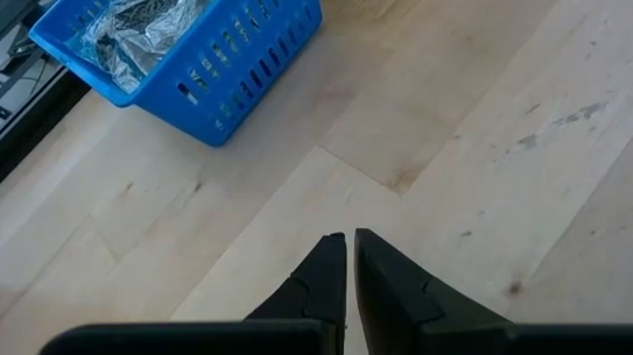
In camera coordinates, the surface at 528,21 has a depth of 6 in.
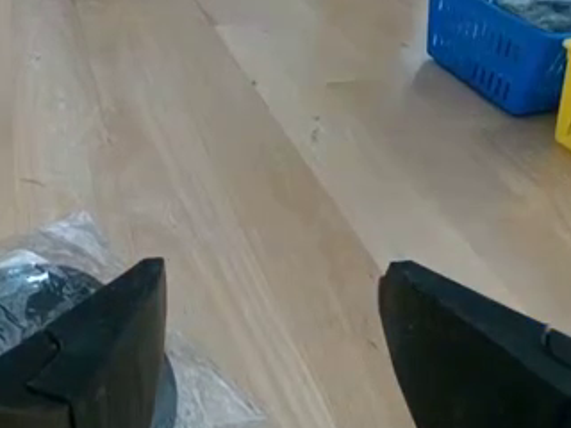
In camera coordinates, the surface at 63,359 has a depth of 3 in.
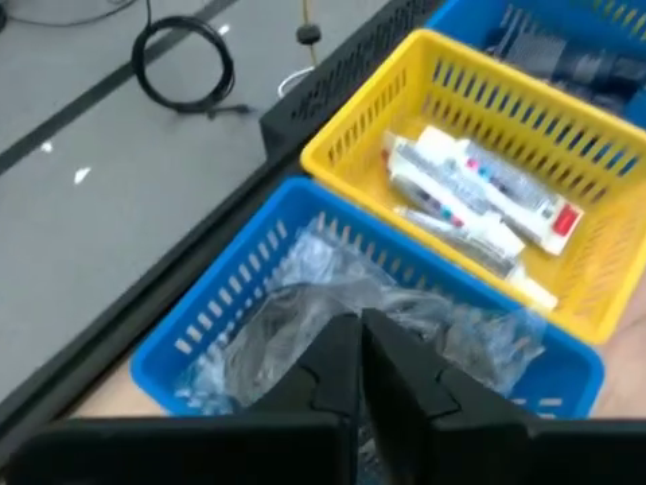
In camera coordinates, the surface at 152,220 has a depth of 52 in.
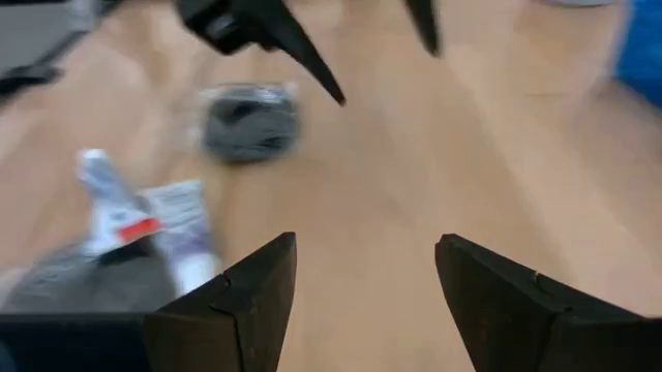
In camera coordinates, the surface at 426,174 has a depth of 9 in.
